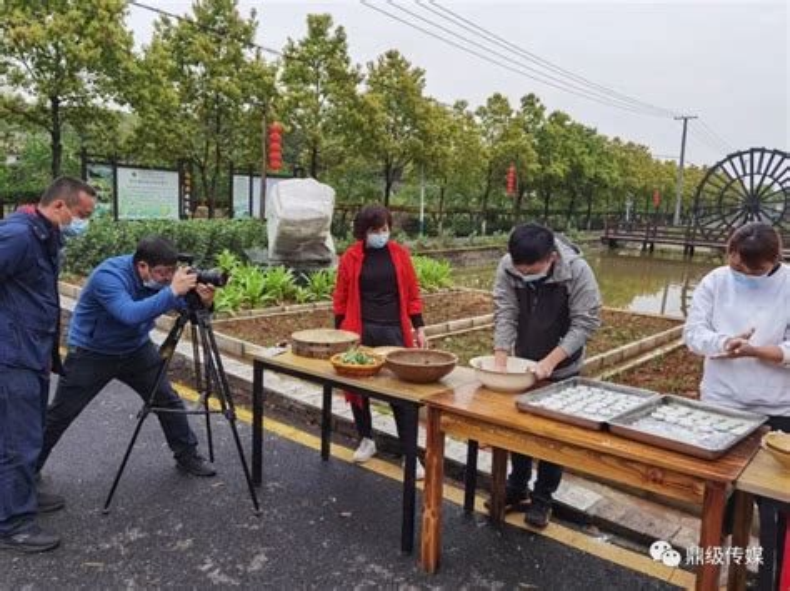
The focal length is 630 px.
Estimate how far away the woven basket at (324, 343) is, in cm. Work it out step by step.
Endpoints: (289, 342), (359, 342)
True size ~ 38.8 cm
Size in the image = 359 - 289 = 70 px
Depth = focal length * true size / size in the image = 630 * 38.8 / 70 = 349.2 cm
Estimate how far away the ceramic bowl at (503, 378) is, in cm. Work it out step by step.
Endpoints: (473, 372), (534, 376)
True size ~ 27.3 cm
Size in the image = sqrt((534 - 473)**2 + (376 - 372)**2) = 61 px
Depth = focal length * true size / size in the image = 630 * 27.3 / 61 = 282.0 cm
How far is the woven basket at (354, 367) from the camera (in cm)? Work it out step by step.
Endpoints: (331, 365), (384, 361)
True size ~ 26.2 cm
Size in the image = sqrt((384 - 331)**2 + (365 - 361)**2) = 53 px
Depth = focal length * true size / size in the image = 630 * 26.2 / 53 = 311.4 cm
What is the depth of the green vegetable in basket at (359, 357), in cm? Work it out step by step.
Endpoints: (339, 355), (374, 357)
True size ~ 17.9 cm
Size in the image = sqrt((374 - 339)**2 + (357 - 355)**2) = 35 px
Depth = focal length * true size / size in the image = 630 * 17.9 / 35 = 322.2 cm
